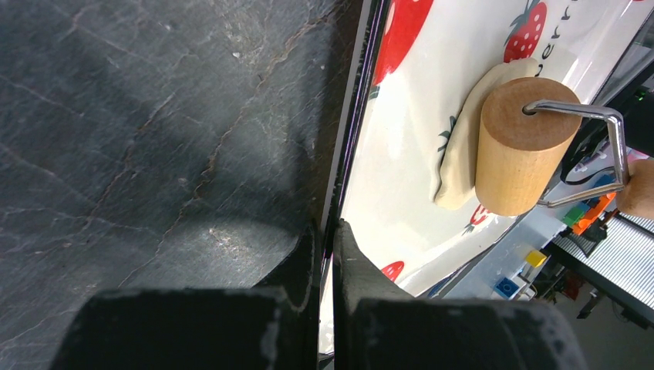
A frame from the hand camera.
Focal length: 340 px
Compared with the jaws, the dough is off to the right.
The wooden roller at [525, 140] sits 100 mm from the gripper's fingertips.
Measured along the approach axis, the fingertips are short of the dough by 52 mm.
